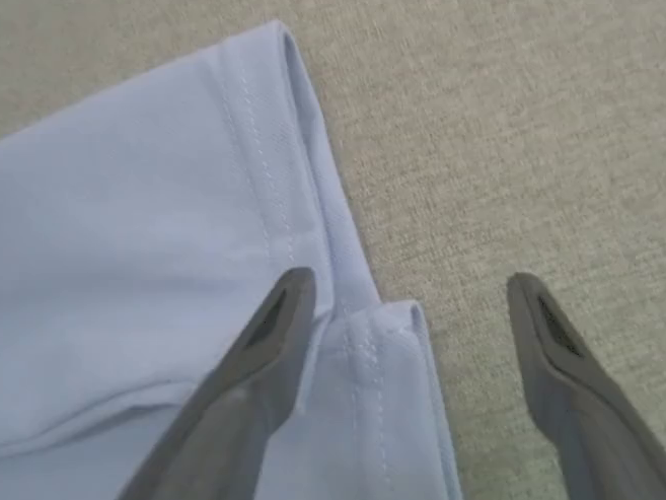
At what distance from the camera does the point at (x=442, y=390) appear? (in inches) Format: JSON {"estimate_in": 4.6}
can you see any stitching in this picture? yes, you can
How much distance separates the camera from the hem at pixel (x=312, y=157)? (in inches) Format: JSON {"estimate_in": 5.6}
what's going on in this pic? two dark gripper fingers are spread apart over a pale bluish piece of stitched fabric lying folded on a beige woven-looking surface.
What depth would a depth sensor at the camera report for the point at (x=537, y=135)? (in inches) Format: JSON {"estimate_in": 5.0}
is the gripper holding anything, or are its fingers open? fingers are open, nothing gripped
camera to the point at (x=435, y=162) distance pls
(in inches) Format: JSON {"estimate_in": 5.3}
